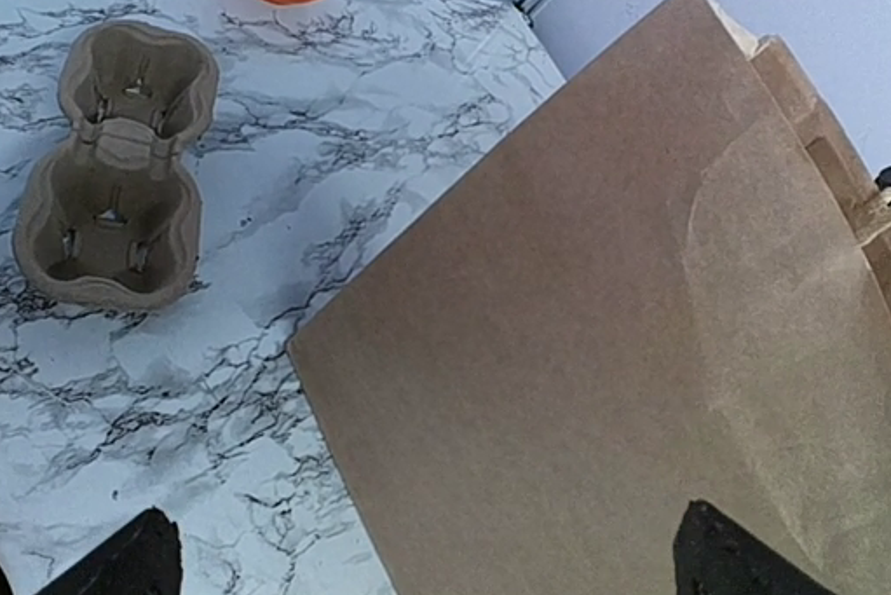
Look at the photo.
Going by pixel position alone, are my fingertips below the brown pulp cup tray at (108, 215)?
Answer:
Yes.
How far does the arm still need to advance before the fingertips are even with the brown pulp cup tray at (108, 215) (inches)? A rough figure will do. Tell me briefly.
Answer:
10in ahead.
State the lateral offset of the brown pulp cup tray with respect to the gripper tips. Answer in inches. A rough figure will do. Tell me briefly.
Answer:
Probably 8in to the left.
